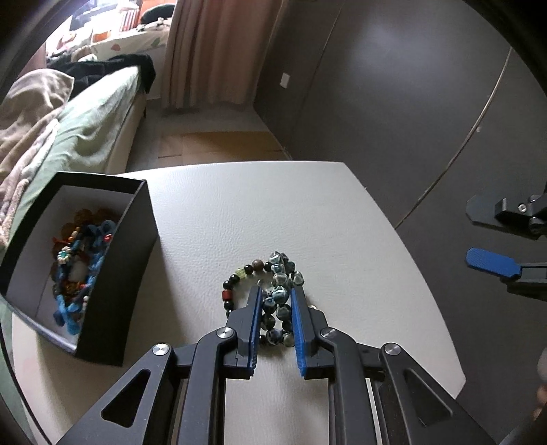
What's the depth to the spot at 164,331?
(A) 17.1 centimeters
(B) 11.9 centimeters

B

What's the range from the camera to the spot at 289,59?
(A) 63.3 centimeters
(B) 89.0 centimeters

B

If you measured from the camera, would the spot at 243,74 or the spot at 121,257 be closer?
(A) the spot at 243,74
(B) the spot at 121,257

B

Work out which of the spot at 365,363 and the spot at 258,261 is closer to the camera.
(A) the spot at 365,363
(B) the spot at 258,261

A

